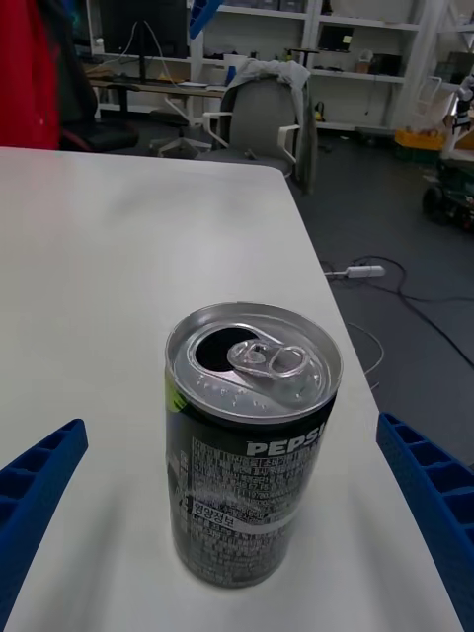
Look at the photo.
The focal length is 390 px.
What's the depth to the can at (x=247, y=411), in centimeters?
Close to 9.9 centimeters.
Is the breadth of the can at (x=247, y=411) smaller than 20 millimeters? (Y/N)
N
